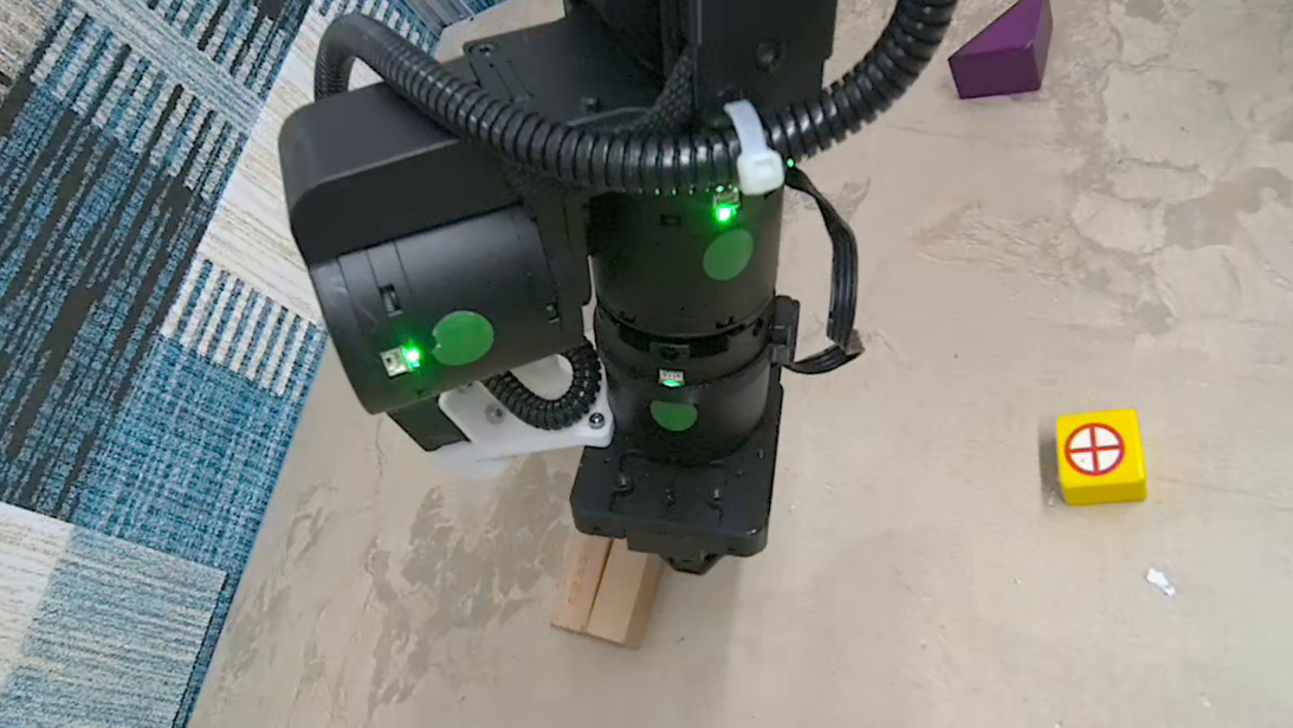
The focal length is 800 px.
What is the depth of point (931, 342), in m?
0.385
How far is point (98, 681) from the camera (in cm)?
55.4
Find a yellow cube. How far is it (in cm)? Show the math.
Pixel: (1098, 440)
Edges: (1097, 413), (1104, 502)
Size in pixels = √((1104 − 1097)² + (502 − 413)²) = 89 px
Physical size ≈ 3.3 cm
Depth = focal length × physical size ÷ size in pixels = 800 × 3.3 ÷ 89 = 29.7 cm
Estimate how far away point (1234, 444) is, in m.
0.302
